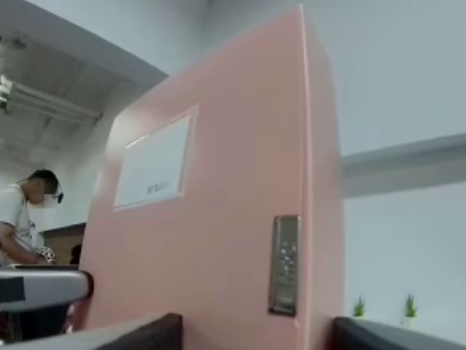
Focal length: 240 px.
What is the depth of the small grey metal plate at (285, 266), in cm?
8.4
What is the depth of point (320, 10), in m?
1.182
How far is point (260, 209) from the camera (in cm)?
9.3
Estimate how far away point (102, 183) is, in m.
0.157
